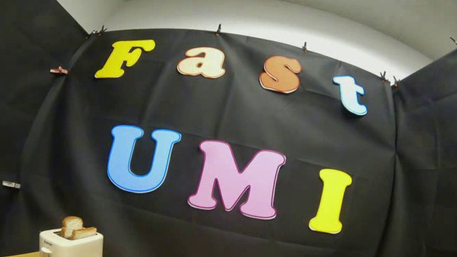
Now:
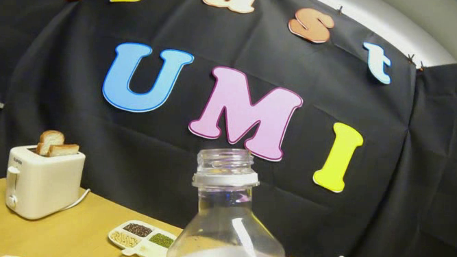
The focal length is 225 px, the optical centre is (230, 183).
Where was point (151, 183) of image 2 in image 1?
[165, 252]
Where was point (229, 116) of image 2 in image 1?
[221, 187]
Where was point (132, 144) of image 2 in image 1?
[143, 219]
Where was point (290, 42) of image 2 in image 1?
[264, 99]
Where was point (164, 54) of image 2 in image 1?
[155, 134]
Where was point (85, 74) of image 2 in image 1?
[89, 157]
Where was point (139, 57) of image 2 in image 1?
[133, 139]
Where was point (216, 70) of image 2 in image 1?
[203, 145]
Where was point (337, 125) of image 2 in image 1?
[323, 172]
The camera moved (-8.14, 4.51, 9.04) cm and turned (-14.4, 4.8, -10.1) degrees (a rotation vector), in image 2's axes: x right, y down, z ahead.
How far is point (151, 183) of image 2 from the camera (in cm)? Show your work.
Match in image 1: (165, 252)
Lens distortion: too large to triangulate
Depth ≈ 76.0 cm
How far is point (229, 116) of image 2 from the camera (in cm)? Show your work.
Match in image 1: (221, 187)
Lens distortion: too large to triangulate
Depth ≈ 73.2 cm
